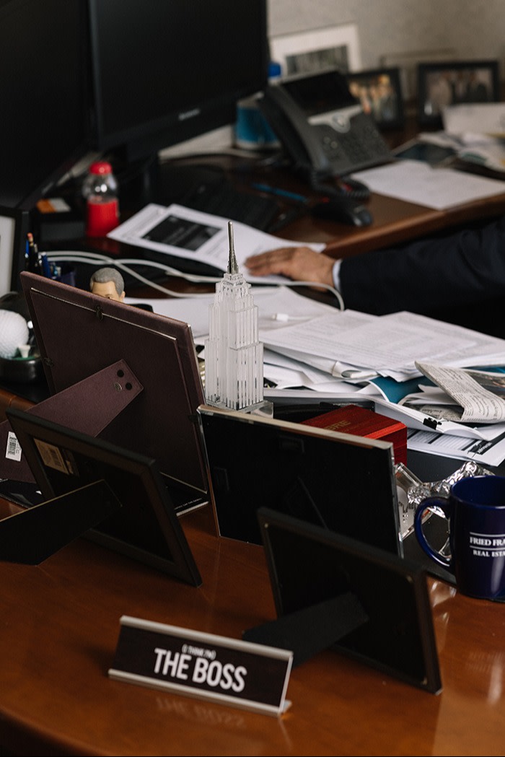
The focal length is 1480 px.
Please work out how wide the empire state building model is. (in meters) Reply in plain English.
About 0.07 meters, judging by the image.

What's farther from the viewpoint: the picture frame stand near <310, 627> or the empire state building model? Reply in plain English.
It would be the empire state building model.

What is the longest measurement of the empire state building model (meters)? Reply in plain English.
0.22 meters end to end.

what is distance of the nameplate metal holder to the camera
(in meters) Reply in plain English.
Looks like 1.45 meters.

